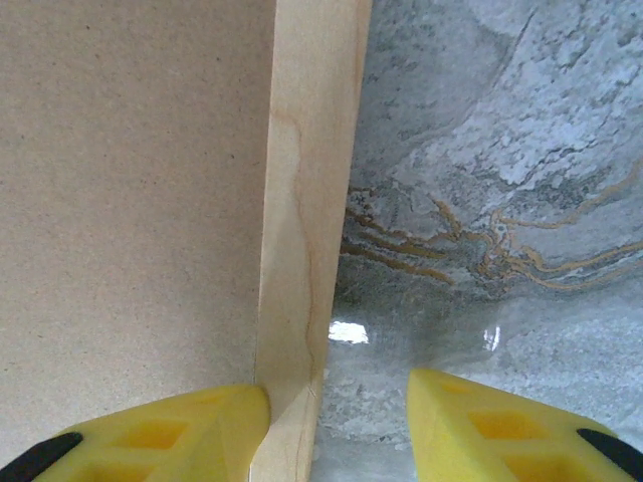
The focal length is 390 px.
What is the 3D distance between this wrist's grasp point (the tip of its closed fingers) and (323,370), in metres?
0.007

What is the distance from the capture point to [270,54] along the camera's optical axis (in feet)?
0.256

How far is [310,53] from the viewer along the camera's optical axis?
0.246ft

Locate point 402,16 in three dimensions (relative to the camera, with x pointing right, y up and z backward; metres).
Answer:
(0.015, 0.043, -0.074)

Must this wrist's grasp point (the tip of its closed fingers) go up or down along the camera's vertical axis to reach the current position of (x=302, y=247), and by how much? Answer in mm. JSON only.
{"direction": "up", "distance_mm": 34}

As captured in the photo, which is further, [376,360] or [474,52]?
[376,360]

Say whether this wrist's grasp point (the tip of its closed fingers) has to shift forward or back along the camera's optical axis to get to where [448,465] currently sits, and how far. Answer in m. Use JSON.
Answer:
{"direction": "back", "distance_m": 0.028}

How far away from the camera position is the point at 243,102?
8.2 cm

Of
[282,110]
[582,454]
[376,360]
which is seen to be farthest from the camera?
[376,360]

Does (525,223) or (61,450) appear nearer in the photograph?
(61,450)

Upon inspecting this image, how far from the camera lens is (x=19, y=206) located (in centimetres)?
9.5

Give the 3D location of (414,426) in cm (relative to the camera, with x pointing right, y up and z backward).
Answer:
(2.0, -4.1, -8.7)

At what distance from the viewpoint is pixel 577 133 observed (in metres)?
0.078

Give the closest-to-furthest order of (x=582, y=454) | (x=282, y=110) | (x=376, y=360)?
(x=582, y=454) → (x=282, y=110) → (x=376, y=360)

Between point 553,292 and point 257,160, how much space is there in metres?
0.074

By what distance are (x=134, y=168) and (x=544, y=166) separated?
0.293 ft

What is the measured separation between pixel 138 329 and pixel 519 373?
10.0 cm

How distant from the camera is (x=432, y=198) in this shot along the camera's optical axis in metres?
0.085

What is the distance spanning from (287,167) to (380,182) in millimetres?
20

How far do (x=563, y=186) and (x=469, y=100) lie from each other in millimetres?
27

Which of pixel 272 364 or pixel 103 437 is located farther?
pixel 272 364

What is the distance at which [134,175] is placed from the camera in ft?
0.294

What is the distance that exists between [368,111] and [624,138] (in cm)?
5.1

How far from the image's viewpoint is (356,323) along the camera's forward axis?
9.7 cm

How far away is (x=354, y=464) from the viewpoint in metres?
0.114

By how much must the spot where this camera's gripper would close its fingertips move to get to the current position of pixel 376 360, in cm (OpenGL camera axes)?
(1.3, 0.5, -0.7)

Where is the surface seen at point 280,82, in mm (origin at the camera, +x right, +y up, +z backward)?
(-8, 31, -77)
